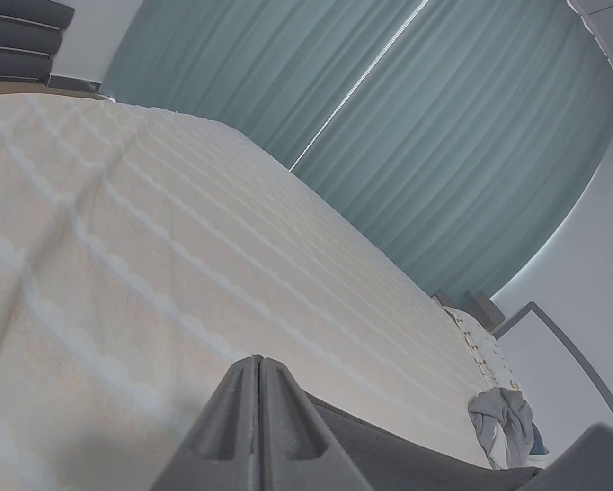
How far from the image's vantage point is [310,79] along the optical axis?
1255 mm

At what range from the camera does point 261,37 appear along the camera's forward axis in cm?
116.7

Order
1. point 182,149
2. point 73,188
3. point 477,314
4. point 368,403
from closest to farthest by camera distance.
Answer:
point 73,188
point 368,403
point 182,149
point 477,314

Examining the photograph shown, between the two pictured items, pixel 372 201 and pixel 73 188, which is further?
pixel 372 201

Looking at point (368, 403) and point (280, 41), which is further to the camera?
point (280, 41)

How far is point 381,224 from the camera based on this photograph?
5.023ft

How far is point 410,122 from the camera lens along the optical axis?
1290 mm

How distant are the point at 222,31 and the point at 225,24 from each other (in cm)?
5.1

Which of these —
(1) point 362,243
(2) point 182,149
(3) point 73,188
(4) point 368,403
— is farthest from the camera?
(1) point 362,243

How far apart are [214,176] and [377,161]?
1.158 m

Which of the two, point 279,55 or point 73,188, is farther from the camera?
point 279,55

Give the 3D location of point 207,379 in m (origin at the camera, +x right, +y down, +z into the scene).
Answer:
(-0.073, 0.105, 0.167)

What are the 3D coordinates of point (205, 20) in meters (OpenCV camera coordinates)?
(-0.564, -1.433, 1.115)

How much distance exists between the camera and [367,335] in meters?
0.423

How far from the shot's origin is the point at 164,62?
1.238m

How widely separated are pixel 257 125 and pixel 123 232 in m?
1.374

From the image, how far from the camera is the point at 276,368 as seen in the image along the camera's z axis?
0.289ft

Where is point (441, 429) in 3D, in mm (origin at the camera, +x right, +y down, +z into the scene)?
(259, 325, 366)

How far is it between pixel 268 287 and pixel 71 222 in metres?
0.239

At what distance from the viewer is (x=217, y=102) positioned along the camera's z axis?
4.379 feet

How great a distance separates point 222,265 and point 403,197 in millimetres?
1395

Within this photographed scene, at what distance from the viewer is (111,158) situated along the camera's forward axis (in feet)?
0.839

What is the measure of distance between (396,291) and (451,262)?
103.7 centimetres
